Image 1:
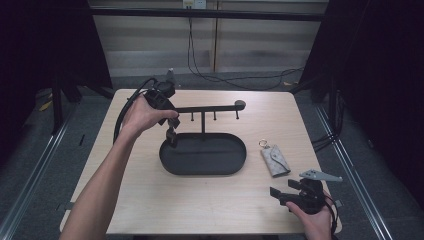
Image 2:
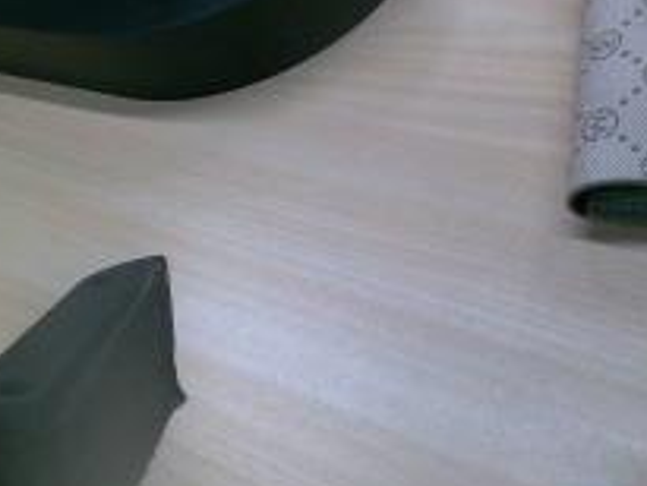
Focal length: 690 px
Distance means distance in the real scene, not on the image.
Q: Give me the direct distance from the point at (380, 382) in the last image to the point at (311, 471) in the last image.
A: Around 25 millimetres.
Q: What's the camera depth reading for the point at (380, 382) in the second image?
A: Around 158 millimetres.
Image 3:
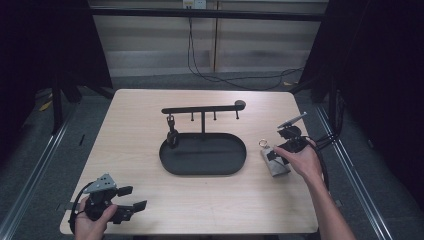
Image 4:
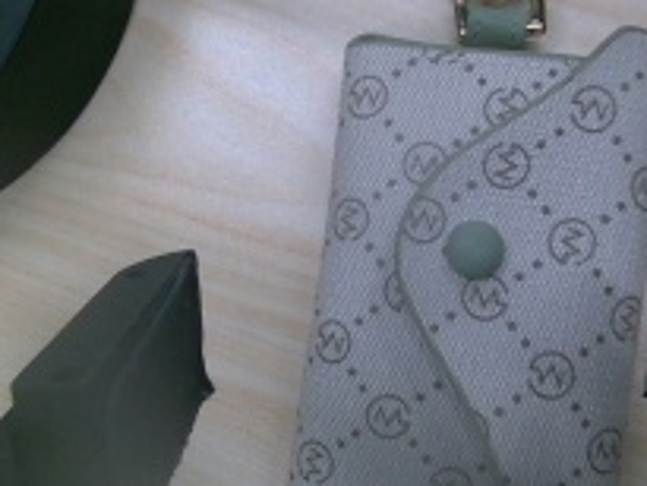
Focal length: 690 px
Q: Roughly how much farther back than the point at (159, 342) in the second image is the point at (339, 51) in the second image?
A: Around 125 millimetres.
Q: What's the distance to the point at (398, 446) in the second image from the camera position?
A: Around 148 millimetres.
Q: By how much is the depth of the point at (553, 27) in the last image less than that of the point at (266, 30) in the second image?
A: 62 millimetres.
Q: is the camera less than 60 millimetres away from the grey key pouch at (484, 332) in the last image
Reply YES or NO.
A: NO.
